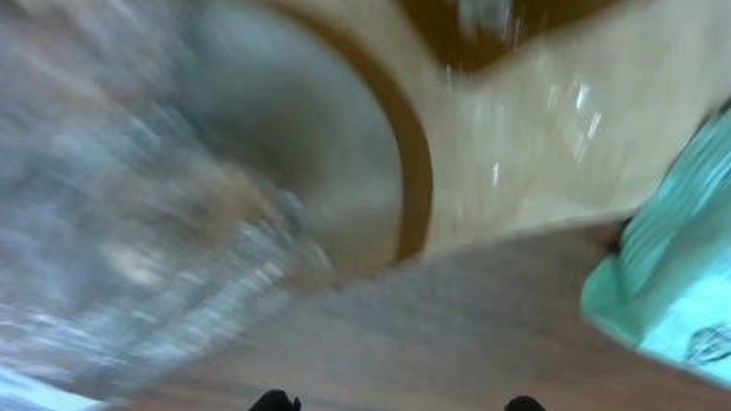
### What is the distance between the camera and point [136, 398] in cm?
17.8 cm

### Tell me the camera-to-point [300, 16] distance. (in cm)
10.7 cm

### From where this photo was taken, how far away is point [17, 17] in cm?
11.8 cm

